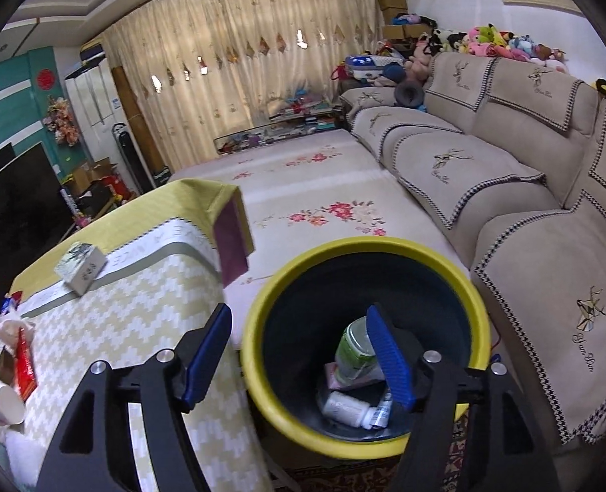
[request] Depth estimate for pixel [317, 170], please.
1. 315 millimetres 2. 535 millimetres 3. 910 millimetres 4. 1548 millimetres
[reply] 4. 1548 millimetres
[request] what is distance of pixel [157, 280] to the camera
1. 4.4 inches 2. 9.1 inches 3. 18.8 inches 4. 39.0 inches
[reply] 2. 9.1 inches
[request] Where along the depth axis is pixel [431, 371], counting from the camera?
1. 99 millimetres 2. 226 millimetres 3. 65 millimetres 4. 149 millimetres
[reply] 3. 65 millimetres
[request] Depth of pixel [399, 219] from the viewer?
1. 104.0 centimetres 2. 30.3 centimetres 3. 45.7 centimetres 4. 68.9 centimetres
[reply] 1. 104.0 centimetres
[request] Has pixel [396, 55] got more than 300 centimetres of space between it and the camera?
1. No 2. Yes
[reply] 1. No
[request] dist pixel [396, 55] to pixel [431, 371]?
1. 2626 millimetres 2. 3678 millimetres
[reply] 1. 2626 millimetres
